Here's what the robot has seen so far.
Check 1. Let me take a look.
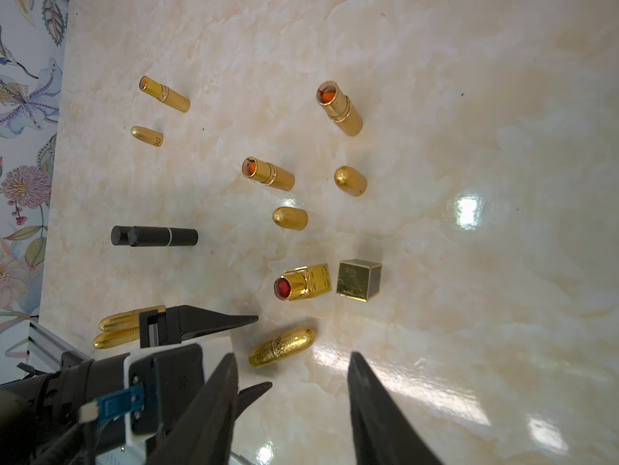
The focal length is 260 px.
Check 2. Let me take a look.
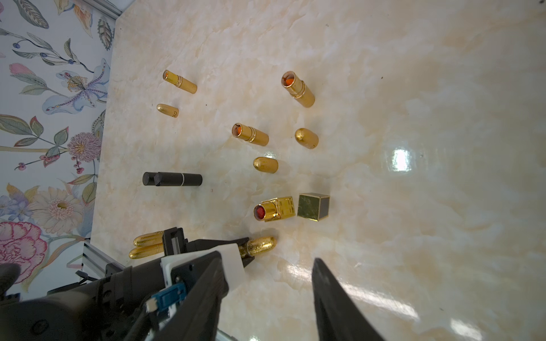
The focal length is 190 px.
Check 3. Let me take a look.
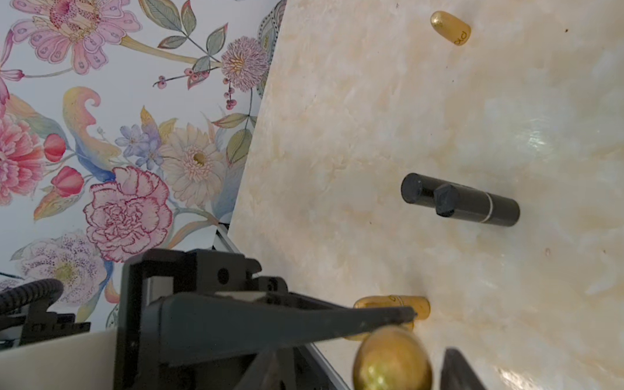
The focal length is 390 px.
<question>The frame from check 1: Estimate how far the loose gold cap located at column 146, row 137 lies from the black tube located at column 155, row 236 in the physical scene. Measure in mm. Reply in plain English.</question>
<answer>158 mm or so.</answer>
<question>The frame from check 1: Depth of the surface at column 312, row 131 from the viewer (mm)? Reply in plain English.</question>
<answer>I'd say 248 mm.</answer>
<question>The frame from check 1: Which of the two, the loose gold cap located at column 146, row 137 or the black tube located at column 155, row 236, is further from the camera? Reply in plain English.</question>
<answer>The loose gold cap lies farther out.</answer>
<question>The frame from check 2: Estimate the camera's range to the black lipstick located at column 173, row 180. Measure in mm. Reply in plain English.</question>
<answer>Roughly 296 mm.</answer>
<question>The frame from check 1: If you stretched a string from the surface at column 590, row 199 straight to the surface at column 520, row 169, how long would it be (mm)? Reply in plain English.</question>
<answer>It's about 36 mm.</answer>
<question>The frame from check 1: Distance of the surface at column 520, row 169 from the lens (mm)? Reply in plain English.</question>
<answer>Its depth is about 177 mm.</answer>
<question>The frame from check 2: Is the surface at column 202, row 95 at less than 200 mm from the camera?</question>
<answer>No.</answer>
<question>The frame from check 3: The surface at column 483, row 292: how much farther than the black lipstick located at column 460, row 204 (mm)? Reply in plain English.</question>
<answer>53 mm more distance.</answer>
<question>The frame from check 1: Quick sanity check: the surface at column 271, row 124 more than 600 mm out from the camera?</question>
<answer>No.</answer>
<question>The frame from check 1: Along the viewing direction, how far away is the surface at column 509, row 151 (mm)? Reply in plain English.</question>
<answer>Roughly 180 mm.</answer>
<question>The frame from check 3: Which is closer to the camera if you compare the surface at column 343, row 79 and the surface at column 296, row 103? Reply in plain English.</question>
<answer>The closer one is the surface at column 343, row 79.</answer>
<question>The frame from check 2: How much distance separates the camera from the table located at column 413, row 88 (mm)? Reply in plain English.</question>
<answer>That's 185 mm.</answer>
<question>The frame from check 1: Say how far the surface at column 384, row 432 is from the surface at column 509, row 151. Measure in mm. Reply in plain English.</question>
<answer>Close to 186 mm.</answer>
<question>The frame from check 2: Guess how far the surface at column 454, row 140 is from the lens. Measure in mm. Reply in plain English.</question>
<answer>I'd say 166 mm.</answer>
